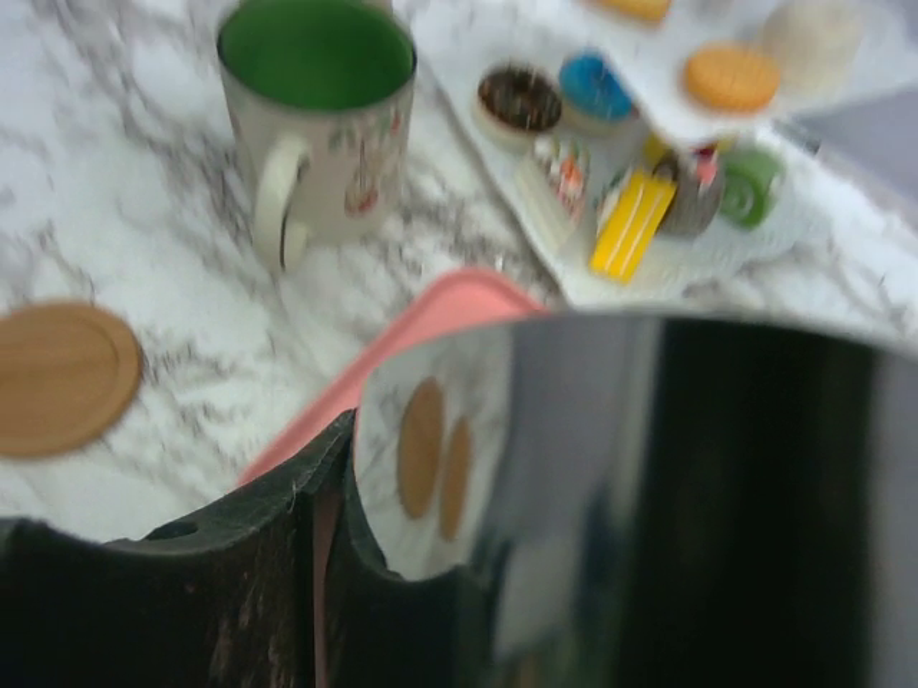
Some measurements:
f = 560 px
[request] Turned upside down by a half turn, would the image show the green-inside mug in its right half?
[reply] Yes
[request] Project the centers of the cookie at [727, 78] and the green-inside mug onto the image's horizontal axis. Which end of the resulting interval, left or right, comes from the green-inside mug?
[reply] Left
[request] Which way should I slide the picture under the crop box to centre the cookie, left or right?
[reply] Left
